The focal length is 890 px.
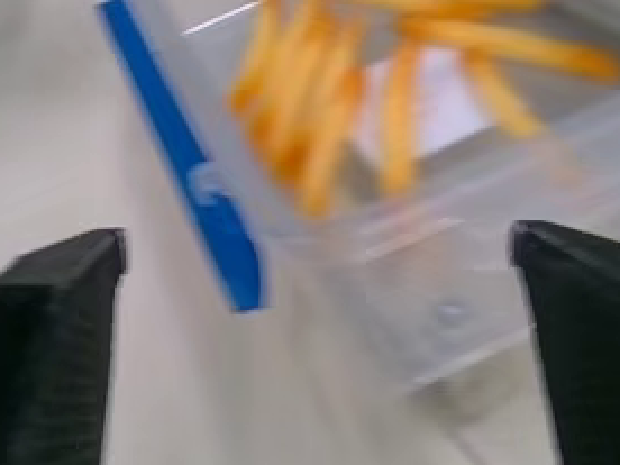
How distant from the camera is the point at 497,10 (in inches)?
11.32

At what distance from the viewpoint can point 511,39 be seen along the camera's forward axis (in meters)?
0.271

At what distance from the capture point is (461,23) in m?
0.279

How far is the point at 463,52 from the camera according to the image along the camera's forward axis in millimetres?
272

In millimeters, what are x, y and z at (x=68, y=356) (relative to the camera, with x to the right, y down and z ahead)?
(-21, 10, 75)

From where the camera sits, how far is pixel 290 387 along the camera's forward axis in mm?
247

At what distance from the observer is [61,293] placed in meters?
0.077

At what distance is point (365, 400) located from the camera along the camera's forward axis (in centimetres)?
23.8

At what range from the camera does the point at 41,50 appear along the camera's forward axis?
425 millimetres

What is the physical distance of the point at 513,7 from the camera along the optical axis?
28.8 centimetres
